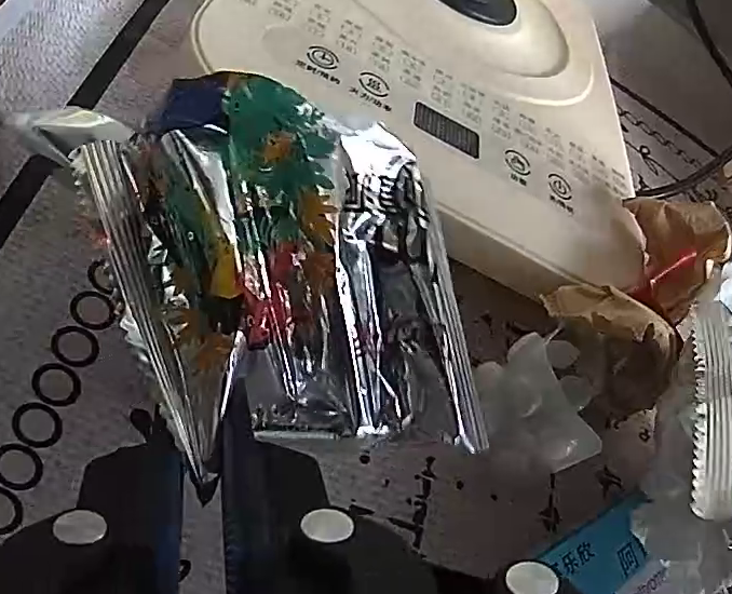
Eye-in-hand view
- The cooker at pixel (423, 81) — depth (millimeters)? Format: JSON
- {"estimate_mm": 214}
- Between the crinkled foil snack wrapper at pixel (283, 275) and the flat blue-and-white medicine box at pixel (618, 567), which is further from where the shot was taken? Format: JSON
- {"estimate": "flat blue-and-white medicine box"}
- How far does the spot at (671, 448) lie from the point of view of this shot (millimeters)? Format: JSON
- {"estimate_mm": 152}
